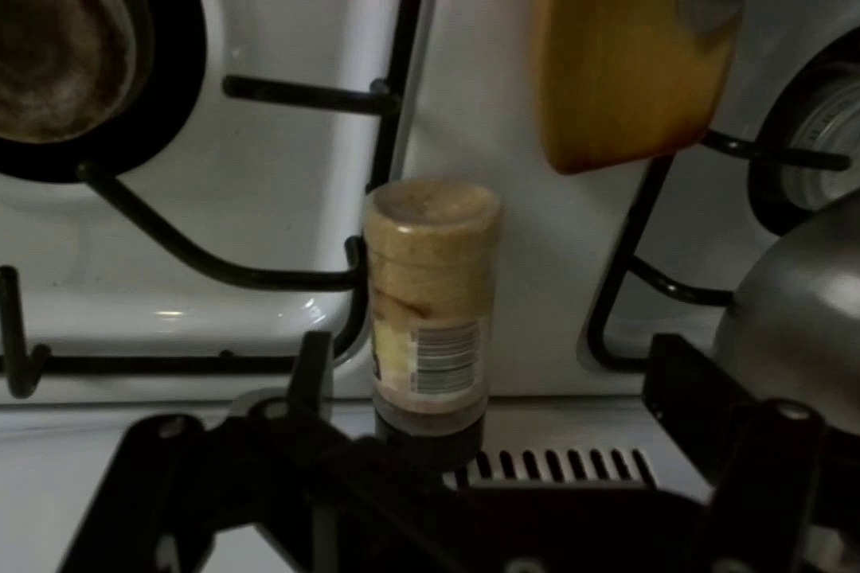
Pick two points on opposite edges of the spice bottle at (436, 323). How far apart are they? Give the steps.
True span ~ 4.0 cm
Opposite edges: (369, 318), (491, 328)
Span in the image = sqrt((491 - 369)**2 + (328 - 318)**2) = 122 px
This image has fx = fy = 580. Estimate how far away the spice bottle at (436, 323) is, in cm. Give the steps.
Depth = focal length * true span / span in the image = 580 * 4.0 / 122 = 19.0 cm
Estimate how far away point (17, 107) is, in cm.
17.5
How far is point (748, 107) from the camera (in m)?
0.249
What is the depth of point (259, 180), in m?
0.218
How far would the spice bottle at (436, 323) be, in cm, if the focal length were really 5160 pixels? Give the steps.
Depth = focal length * true span / span in the image = 5160 * 4.0 / 122 = 169.2 cm
